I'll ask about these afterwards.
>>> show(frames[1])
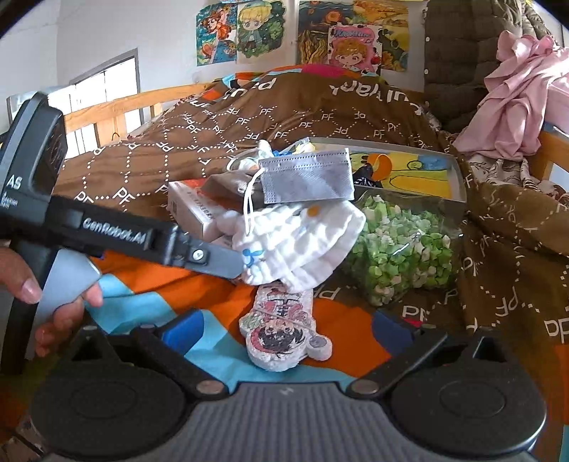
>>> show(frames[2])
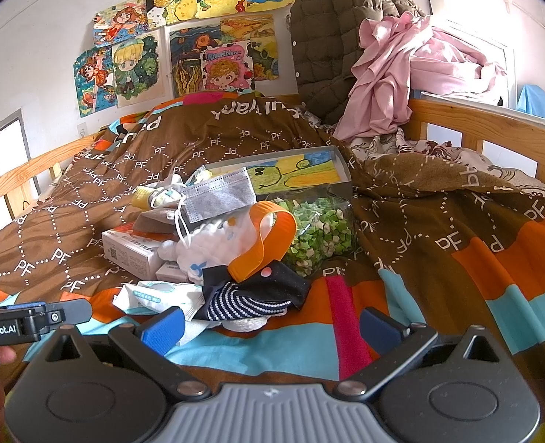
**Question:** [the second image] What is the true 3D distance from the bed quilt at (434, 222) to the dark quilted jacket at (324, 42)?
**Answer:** approximately 85.1 cm

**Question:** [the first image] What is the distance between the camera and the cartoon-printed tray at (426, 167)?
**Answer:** approximately 48.5 cm

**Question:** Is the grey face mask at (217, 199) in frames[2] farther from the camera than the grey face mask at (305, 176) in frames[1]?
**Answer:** yep

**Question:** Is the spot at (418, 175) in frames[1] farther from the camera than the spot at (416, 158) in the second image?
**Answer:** yep

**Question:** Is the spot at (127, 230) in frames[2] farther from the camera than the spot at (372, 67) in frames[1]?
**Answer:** nope

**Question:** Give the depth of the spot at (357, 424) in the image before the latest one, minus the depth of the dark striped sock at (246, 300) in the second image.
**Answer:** -21.0 cm

